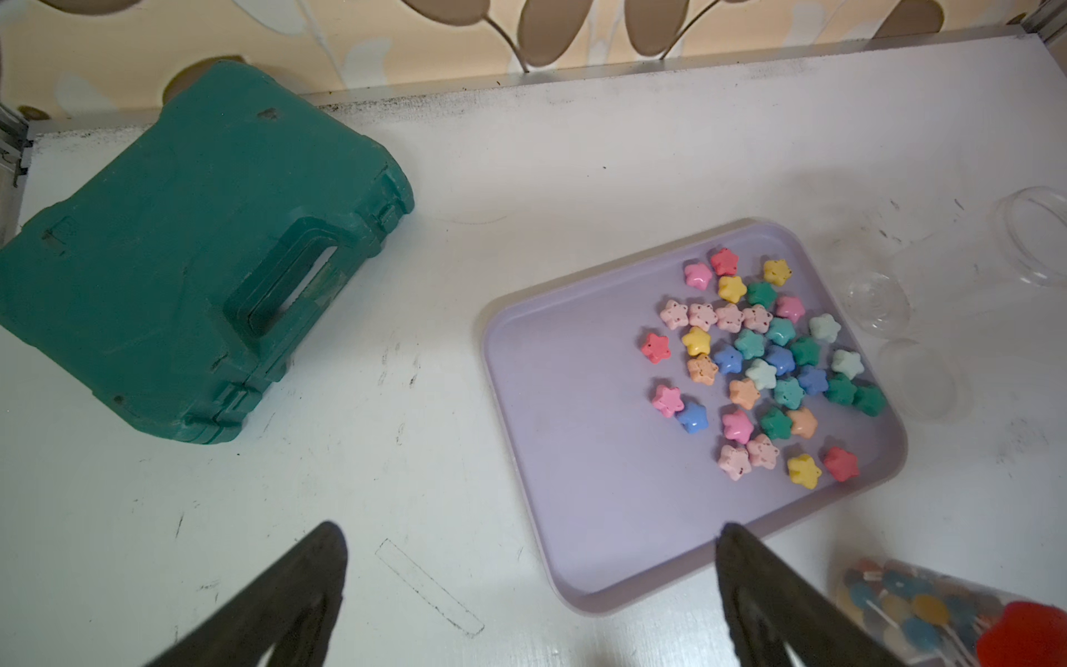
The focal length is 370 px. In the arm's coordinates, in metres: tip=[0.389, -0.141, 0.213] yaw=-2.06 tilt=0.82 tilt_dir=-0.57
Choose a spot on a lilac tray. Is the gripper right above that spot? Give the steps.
Lilac tray: at (631, 496)
Spot straight below the gripper: (509, 499)
Error right in the picture ~ 0.093 m
Error up in the picture ~ 0.002 m
Picture right, in the arm's axes = (cos(yaw), sin(yaw)) = (cos(-2.06), sin(-2.06)) = (-0.470, -0.883)
Picture up, in the arm's axes = (-sin(yaw), cos(yaw)) = (0.883, -0.470)
Move = error right * picture right + error up * picture up = 0.093 * (-0.470, -0.883) + 0.002 * (0.883, -0.470) = (-0.042, -0.083) m
New position = tip + move = (0.389, -0.141) + (-0.042, -0.083) = (0.347, -0.224) m
Distance to move = sqrt((-0.042)**2 + (-0.083)**2) = 0.093 m
Lined up (within 0.02 m)? 0.093 >= 0.02, so no
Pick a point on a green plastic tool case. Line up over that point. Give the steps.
Green plastic tool case: at (150, 274)
Spot straight below the gripper: (509, 499)
Error right in the picture ~ -0.249 m
Error up in the picture ~ 0.137 m
Picture right, in the arm's axes = (cos(yaw), sin(yaw)) = (cos(-2.06), sin(-2.06)) = (-0.470, -0.883)
Picture up, in the arm's axes = (-sin(yaw), cos(yaw)) = (0.883, -0.470)
Move = error right * picture right + error up * picture up = -0.249 * (-0.470, -0.883) + 0.137 * (0.883, -0.470) = (0.238, 0.155) m
New position = tip + move = (0.389, -0.141) + (0.238, 0.155) = (0.627, 0.014) m
Distance to move = sqrt(0.238**2 + 0.155**2) = 0.284 m
Lined up already (within 0.02 m)? 0.284 >= 0.02, so no
